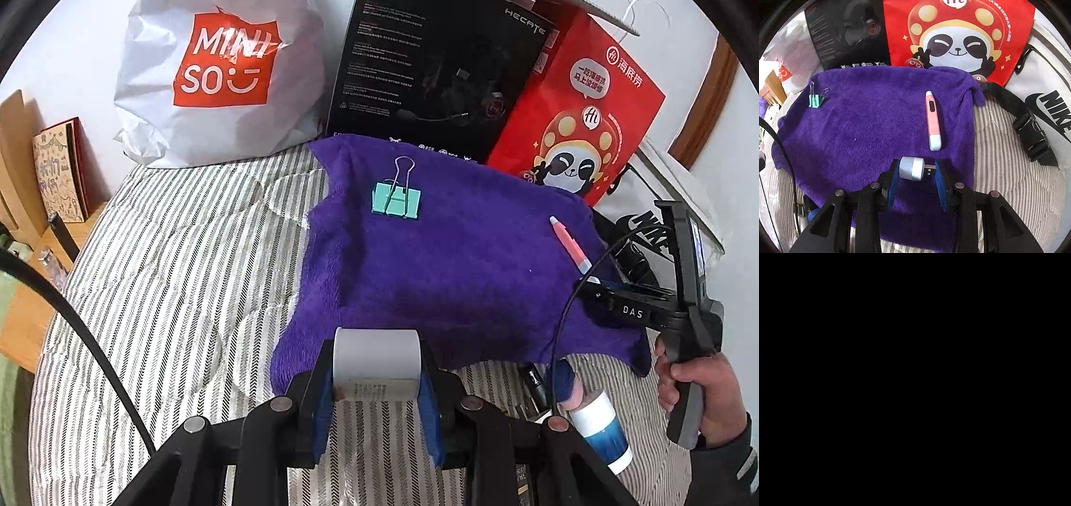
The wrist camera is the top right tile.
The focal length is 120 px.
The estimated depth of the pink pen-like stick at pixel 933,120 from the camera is 137 millimetres.
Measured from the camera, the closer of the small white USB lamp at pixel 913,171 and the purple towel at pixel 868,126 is the small white USB lamp.
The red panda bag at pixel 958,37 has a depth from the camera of 125 millimetres.
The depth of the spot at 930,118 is 139 millimetres.
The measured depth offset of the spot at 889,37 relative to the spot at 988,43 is 30 millimetres.
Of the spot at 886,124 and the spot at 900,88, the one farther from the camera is the spot at 900,88.
